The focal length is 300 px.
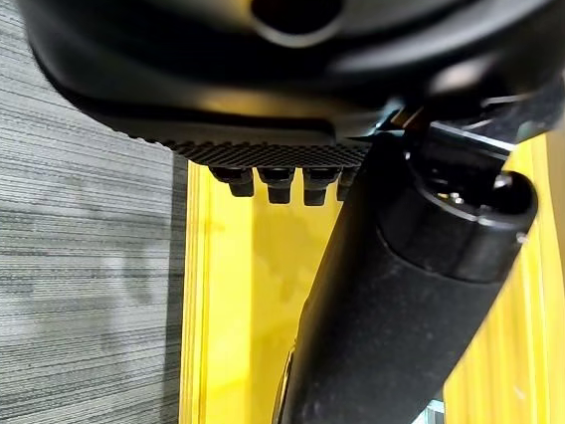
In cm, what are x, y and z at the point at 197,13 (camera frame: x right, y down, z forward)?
(-1.1, -2.7, 4.3)

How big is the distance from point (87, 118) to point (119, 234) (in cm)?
21.0

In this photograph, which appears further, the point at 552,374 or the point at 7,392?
the point at 7,392

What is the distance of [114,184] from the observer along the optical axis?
0.578 metres

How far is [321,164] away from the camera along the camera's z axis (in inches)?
3.40

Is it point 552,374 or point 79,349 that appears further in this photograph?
point 79,349

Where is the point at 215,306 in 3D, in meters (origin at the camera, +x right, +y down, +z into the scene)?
(-0.100, 0.144, 0.463)

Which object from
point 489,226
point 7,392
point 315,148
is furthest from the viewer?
point 7,392

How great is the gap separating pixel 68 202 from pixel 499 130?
622 mm

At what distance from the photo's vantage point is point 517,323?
0.149 meters

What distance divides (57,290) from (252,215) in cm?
33.2

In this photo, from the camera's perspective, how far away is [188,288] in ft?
1.579

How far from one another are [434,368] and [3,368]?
62.4 cm

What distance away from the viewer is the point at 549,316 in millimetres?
143

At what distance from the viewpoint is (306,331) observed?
0.254 feet

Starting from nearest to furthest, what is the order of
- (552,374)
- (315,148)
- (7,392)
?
(315,148)
(552,374)
(7,392)

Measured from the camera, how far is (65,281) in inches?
20.36

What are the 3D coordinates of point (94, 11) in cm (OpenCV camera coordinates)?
(-2.5, -2.7, 4.4)

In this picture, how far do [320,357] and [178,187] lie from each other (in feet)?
2.031

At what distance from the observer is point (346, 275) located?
0.063m

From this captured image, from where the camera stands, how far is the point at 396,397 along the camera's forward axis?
69 mm

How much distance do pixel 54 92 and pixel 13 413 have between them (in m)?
0.505

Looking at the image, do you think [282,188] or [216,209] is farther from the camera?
[216,209]
